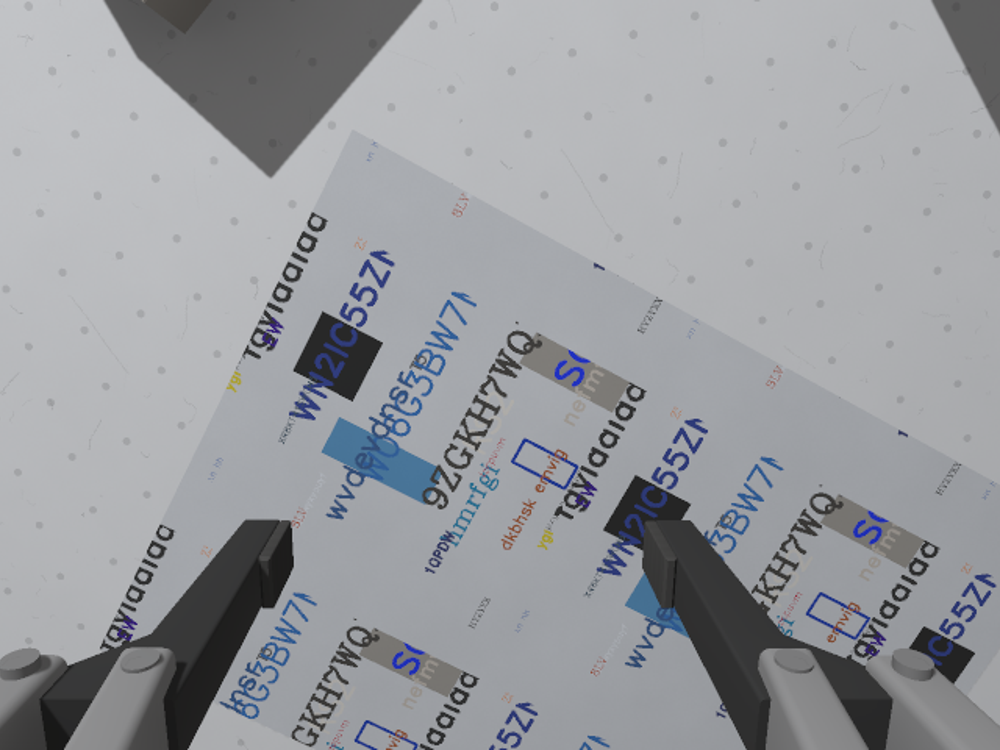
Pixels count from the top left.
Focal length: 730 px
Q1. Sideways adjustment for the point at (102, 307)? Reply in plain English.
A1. 5 inches to the left, roughly.

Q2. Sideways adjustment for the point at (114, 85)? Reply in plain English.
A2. 5 inches to the left, roughly.

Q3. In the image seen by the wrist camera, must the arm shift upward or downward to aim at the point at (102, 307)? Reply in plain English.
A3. In the picture, up.

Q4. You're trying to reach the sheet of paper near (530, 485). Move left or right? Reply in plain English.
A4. The sheet of paper near (530, 485)? right.

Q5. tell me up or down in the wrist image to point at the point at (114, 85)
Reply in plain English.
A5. The gripper should go up.

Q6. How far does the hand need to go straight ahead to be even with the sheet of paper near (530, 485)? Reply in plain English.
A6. 5 inches forward.

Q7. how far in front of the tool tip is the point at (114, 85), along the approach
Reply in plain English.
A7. Still 5 inches.

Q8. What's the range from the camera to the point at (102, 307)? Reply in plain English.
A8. Roughly 10 inches from the viewpoint.

